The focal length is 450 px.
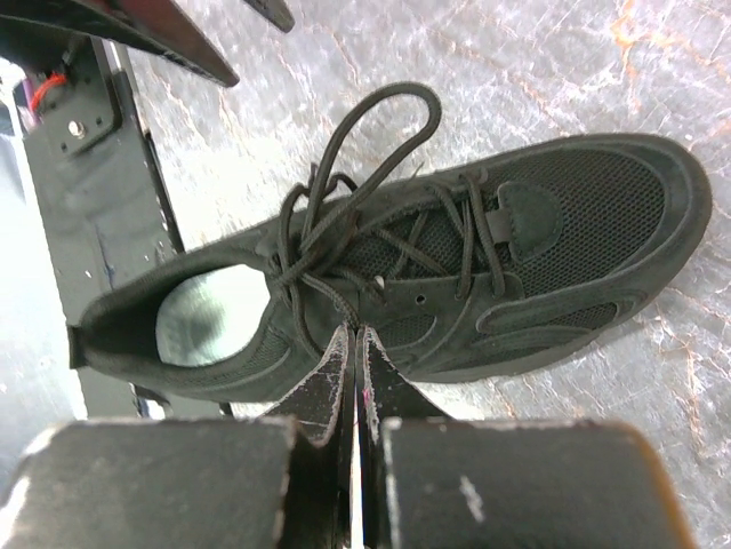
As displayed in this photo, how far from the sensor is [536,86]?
24.4cm

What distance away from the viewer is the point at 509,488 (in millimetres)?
32

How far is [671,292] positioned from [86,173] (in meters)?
0.407

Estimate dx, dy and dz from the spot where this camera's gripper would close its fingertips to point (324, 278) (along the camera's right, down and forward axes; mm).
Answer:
(-12, -20, 13)

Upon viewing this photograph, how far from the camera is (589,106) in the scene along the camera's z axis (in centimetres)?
23.4

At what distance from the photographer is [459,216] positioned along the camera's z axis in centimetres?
17.2

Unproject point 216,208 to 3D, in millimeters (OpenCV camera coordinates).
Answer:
(-103, -47, 312)

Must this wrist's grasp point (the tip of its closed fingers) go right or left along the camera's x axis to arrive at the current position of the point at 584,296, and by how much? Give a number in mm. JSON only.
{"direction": "right", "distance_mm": 89}

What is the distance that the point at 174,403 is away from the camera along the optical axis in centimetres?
30.7

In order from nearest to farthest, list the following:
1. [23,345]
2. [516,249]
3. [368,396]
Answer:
[368,396], [516,249], [23,345]

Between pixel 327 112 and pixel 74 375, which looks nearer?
pixel 327 112

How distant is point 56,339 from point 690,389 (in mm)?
420

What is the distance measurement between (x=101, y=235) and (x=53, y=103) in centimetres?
12.6

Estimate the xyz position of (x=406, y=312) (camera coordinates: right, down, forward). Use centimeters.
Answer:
(1.6, 1.4, 17.0)

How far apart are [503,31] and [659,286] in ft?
0.545

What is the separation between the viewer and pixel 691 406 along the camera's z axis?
20.7 centimetres

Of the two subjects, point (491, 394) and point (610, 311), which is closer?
point (610, 311)

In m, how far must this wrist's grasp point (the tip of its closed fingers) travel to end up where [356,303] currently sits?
0.019

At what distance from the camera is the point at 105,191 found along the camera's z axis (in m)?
0.346

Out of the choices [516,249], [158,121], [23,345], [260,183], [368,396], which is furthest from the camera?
[23,345]

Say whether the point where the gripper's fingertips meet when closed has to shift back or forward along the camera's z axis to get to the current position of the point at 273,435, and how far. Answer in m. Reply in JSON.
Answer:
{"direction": "back", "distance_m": 0.115}

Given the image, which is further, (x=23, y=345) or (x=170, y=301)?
(x=23, y=345)

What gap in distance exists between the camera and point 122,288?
0.647 ft

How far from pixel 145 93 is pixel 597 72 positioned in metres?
0.316

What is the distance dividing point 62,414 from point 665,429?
15.68 inches

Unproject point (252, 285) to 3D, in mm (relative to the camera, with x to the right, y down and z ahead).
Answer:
(-58, 5, 235)

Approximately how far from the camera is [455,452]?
3.3 centimetres
